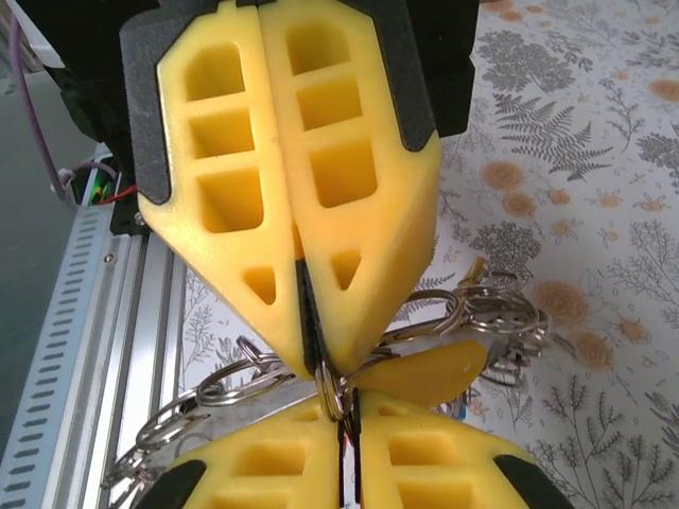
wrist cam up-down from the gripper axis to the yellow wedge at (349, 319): Up: 3.6 centimetres
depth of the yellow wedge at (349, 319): 6.4 centimetres
